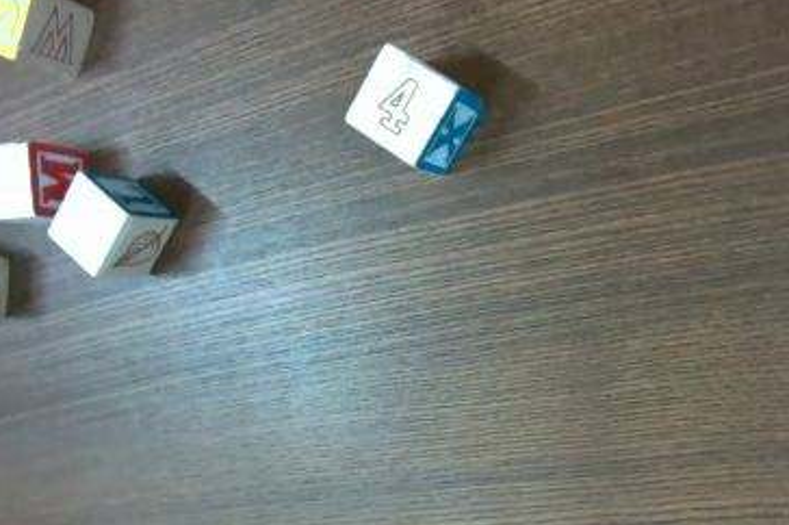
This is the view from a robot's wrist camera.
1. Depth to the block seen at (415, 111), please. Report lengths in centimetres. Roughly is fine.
Around 23 centimetres.
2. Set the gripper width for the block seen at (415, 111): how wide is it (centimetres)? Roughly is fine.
4 centimetres or so.
